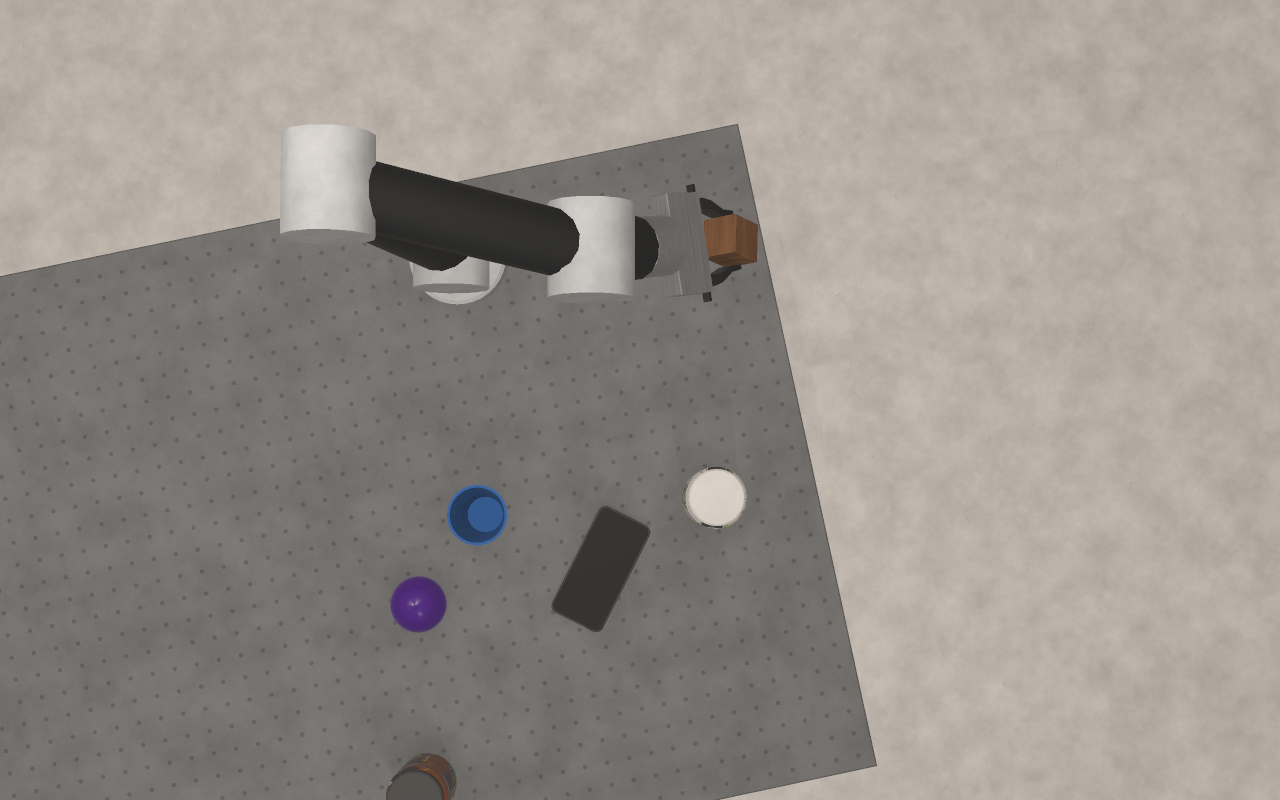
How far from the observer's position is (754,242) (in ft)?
6.007

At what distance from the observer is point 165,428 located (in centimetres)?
195.4

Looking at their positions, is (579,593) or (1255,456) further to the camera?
(1255,456)

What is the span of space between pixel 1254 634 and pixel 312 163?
73.71 inches

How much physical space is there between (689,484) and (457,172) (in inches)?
42.06

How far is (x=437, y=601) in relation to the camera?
1887 millimetres

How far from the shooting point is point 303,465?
6.403 feet

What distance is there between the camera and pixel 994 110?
2714 millimetres

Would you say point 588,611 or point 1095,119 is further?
point 1095,119

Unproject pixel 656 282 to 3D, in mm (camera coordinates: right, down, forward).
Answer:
(20, -143, 1968)

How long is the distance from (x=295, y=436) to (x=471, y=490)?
24.7 cm

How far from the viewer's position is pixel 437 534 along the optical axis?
1.947m

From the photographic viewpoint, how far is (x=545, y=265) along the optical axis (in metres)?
1.590

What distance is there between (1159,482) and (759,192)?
82.0 cm

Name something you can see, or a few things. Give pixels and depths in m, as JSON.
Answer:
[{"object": "phone", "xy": [600, 569], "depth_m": 1.937}, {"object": "cup", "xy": [477, 515], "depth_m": 1.945}]

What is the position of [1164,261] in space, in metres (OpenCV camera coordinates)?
(0.877, -0.232, 2.699)

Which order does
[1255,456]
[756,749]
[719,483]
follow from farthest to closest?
[1255,456]
[756,749]
[719,483]

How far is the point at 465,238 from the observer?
1543mm
